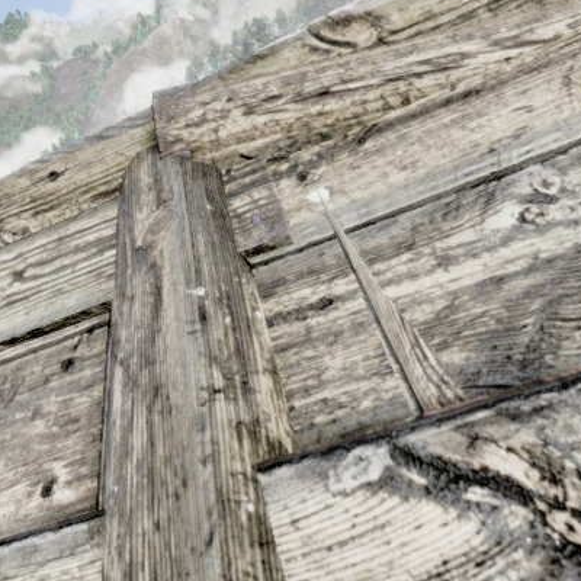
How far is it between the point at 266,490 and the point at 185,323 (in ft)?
1.30

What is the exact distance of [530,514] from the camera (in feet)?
2.13

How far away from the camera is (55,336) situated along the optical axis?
1.30 m

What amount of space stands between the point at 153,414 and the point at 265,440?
0.22 metres

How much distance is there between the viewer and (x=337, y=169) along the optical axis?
4.53ft

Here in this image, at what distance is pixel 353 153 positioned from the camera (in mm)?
1405

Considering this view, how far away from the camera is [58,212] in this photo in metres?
1.66

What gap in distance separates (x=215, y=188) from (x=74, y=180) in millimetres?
598

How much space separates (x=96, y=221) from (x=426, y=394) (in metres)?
1.24

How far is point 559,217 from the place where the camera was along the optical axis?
1.04 meters

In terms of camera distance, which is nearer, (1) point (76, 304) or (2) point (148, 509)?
(2) point (148, 509)

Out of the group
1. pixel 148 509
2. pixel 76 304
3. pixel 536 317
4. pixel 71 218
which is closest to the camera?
pixel 148 509

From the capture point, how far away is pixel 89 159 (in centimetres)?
159

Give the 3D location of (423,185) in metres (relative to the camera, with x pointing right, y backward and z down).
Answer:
(0.32, -1.23, -0.26)

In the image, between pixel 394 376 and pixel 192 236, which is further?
pixel 192 236

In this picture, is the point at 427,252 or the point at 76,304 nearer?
the point at 427,252

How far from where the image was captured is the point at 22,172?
160cm

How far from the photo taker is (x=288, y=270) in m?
1.18

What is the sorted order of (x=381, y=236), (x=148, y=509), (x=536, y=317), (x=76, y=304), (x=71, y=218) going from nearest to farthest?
(x=148, y=509) → (x=536, y=317) → (x=381, y=236) → (x=76, y=304) → (x=71, y=218)

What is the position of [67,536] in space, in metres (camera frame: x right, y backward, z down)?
(-0.42, -0.82, 0.47)

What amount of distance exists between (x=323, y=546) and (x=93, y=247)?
1.17m

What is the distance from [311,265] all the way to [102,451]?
2.14 feet

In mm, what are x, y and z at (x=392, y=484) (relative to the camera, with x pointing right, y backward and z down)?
(149, -717, 292)
